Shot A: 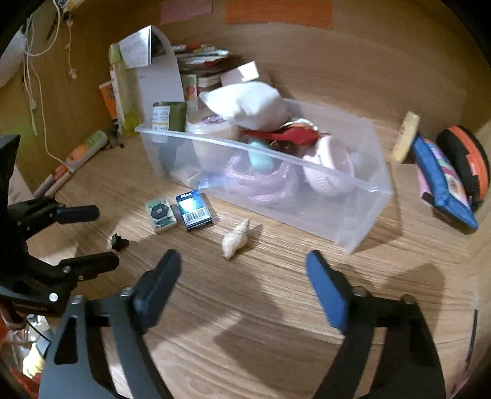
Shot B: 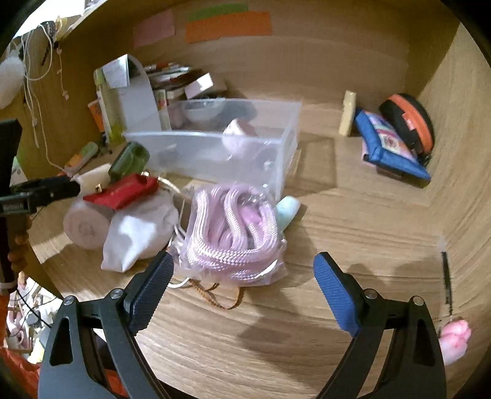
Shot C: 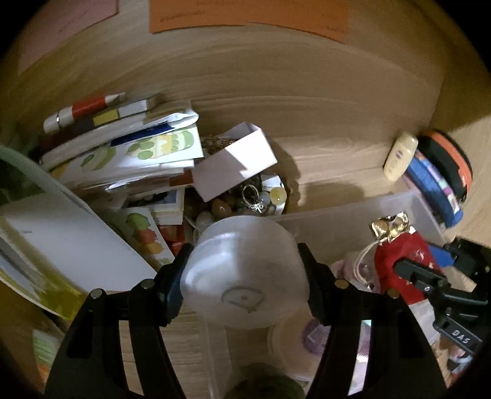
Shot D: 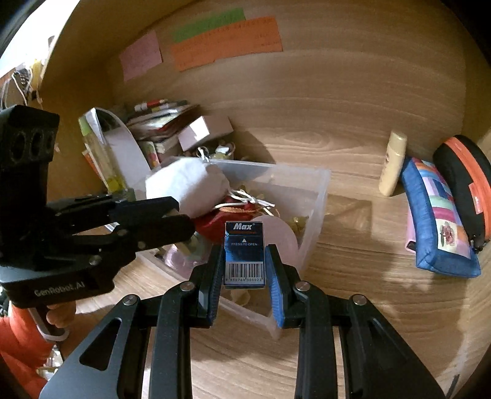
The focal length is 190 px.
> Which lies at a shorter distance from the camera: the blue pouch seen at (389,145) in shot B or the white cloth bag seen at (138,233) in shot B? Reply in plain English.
Out of the blue pouch seen at (389,145) in shot B and the white cloth bag seen at (138,233) in shot B, closest to the camera is the white cloth bag.
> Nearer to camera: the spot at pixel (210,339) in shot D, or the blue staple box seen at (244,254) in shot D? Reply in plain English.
Looking at the spot at pixel (210,339) in shot D and the blue staple box seen at (244,254) in shot D, the camera sits closer to the blue staple box seen at (244,254) in shot D.
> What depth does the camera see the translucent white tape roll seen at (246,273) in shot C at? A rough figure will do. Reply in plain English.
The distance between the lens and the translucent white tape roll seen at (246,273) in shot C is 3 inches.
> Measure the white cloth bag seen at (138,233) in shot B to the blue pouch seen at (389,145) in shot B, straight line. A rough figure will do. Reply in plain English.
The Euclidean distance from the white cloth bag seen at (138,233) in shot B to the blue pouch seen at (389,145) in shot B measures 14 inches.
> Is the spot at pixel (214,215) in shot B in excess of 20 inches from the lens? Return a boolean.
false
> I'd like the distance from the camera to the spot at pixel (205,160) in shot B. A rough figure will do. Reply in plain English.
The image puts the spot at pixel (205,160) in shot B at a depth of 9 inches.
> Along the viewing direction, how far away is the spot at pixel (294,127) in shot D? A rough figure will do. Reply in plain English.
The spot at pixel (294,127) in shot D is at a depth of 11 inches.
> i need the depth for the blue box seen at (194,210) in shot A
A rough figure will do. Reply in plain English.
Looking through the camera, the blue box seen at (194,210) in shot A is about 7 inches away.
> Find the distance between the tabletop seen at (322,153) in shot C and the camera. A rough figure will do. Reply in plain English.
The tabletop seen at (322,153) in shot C appears at a camera distance of 10 inches.
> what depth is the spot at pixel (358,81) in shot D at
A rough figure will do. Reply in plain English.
The z-distance from the camera to the spot at pixel (358,81) in shot D is 7 inches.
